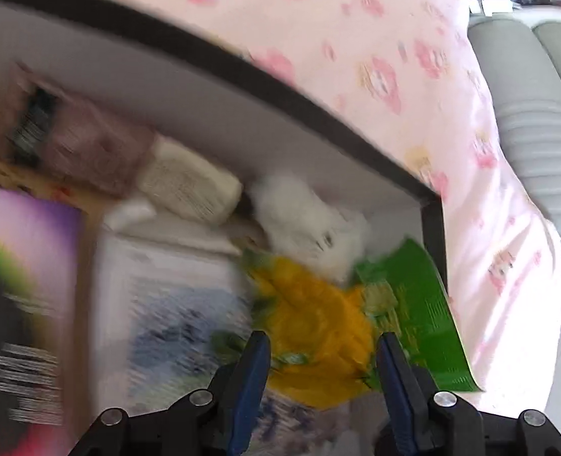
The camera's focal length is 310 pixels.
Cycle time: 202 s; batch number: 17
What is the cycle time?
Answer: 202 s
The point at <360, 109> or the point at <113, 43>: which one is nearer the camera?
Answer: The point at <113, 43>.
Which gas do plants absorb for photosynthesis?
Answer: Carbon dioxide
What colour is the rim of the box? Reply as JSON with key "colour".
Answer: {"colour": "black"}
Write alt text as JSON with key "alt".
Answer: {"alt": "A gripper reaching into an open box of assorted items on a patterned cloth"}
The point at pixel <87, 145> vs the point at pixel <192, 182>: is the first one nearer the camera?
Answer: Yes.
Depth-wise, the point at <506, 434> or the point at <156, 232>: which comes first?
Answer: The point at <506, 434>.
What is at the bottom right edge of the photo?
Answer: It is part of a dark gripper with metal screws.
